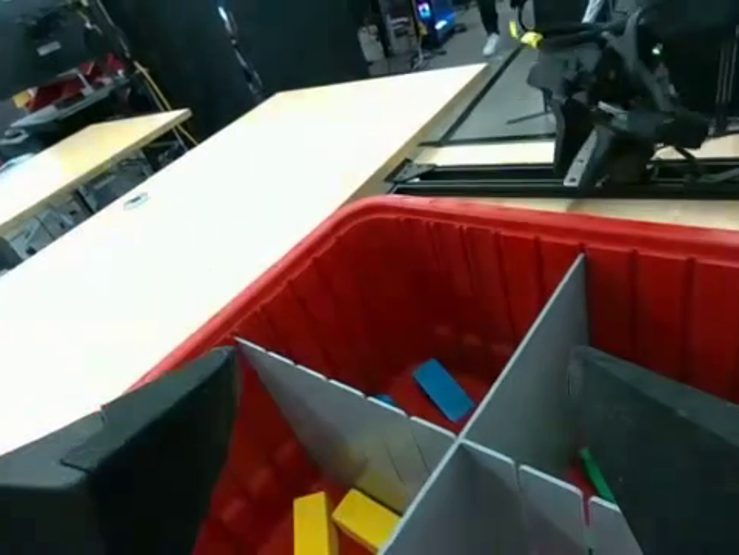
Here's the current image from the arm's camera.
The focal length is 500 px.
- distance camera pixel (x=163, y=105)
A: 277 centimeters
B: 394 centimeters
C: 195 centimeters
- A
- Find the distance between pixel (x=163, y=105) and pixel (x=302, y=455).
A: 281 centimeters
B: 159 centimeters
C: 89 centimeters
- A
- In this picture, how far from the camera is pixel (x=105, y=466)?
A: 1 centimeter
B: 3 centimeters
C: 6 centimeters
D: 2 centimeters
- C
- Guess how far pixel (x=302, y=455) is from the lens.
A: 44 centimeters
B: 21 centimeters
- A
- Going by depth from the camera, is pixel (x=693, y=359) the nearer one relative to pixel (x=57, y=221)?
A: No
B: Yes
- B
